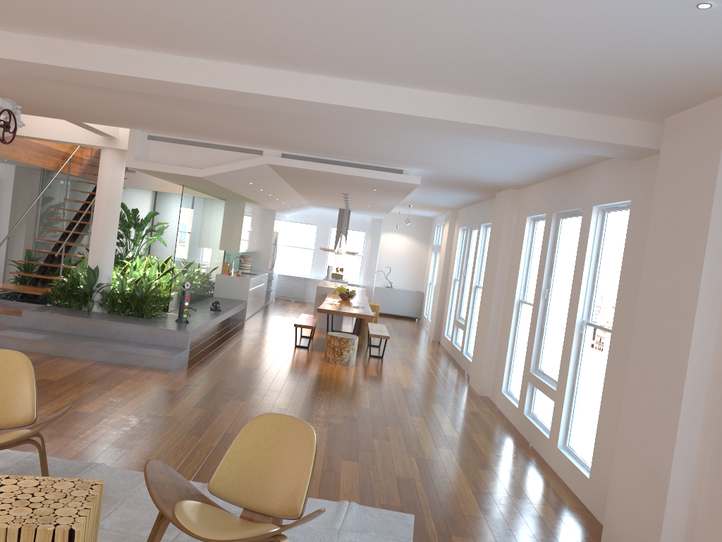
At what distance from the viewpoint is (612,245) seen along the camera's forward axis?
518 cm

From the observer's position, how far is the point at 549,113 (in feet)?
13.6

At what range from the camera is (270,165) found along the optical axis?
741 centimetres

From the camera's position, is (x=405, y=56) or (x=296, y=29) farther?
(x=405, y=56)

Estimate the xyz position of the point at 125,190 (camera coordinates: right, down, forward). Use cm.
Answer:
(-479, -164, 1270)

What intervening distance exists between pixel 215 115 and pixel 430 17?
10.4 ft

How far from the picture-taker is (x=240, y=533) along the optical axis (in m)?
2.78

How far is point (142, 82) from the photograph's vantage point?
13.9ft

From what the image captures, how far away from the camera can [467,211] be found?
37.8ft

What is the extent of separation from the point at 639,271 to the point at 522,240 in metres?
3.16

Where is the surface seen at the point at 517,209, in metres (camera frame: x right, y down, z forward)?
(1.99, -0.78, 7.97)

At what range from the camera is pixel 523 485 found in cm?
501

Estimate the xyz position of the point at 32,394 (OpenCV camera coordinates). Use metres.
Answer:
(-2.10, 0.79, 4.01)

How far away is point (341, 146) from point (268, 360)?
3.50 meters

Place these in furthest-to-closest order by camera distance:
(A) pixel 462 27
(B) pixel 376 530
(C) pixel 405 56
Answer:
(B) pixel 376 530 → (C) pixel 405 56 → (A) pixel 462 27

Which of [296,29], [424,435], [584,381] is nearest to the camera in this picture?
[296,29]

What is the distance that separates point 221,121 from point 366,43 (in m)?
2.88

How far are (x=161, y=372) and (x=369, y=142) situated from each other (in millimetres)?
3517

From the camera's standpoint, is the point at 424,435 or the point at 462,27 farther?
the point at 424,435

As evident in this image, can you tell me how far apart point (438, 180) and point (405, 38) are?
16.5ft

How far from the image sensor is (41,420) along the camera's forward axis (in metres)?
5.01

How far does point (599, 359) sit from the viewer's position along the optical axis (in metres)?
5.03

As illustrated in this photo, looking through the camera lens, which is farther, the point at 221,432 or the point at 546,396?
the point at 546,396
